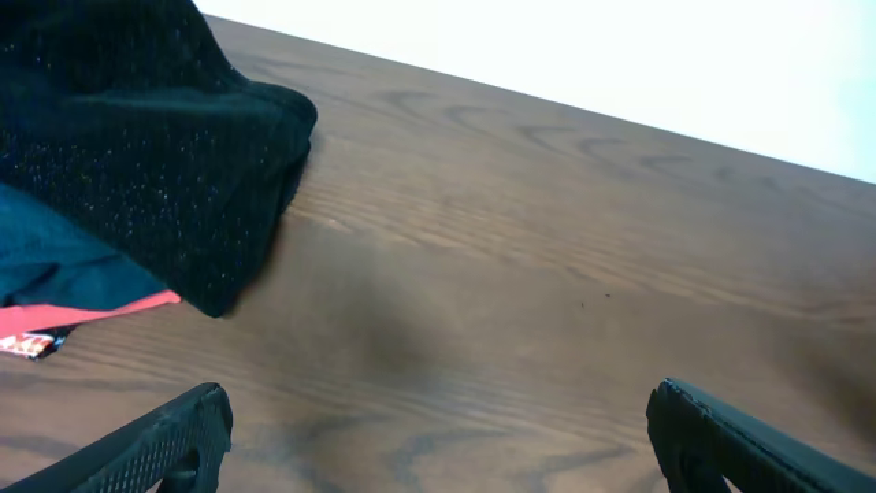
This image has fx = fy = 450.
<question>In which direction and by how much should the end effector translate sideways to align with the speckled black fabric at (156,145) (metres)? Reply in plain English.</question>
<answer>For the fingers to line up with the speckled black fabric at (156,145), the hand should shift 0.205 metres left.</answer>
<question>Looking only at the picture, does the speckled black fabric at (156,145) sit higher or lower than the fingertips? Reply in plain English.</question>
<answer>The speckled black fabric at (156,145) is higher in the picture.</answer>
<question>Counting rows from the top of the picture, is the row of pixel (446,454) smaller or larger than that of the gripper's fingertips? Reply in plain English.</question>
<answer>The row number is larger for pixel (446,454).</answer>
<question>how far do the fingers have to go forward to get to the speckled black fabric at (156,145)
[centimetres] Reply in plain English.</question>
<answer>The forward offset of the speckled black fabric at (156,145) from the gripper's fingertips along the approach axis is 24.6 centimetres.</answer>
